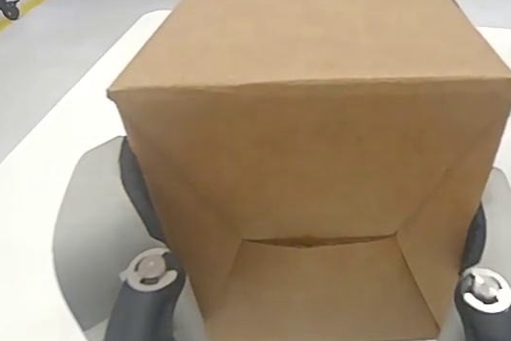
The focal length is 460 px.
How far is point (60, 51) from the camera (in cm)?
197.8
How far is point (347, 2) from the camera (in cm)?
12.0
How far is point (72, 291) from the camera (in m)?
0.09
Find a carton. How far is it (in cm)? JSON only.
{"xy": [311, 110], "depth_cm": 9.0}
